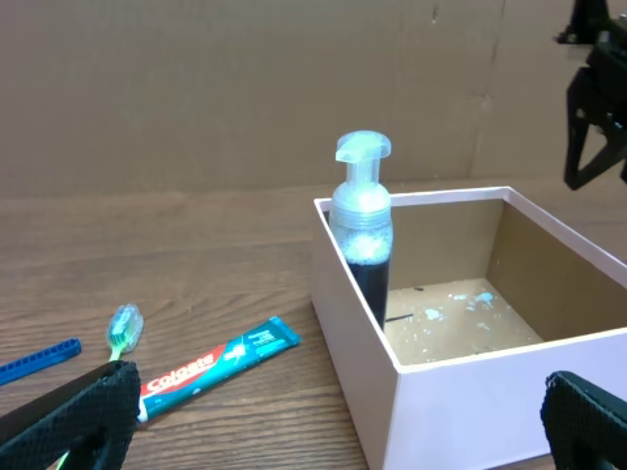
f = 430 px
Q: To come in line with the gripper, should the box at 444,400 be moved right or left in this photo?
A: Left.
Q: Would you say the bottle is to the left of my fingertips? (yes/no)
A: No.
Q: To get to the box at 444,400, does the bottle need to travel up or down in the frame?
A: Down.
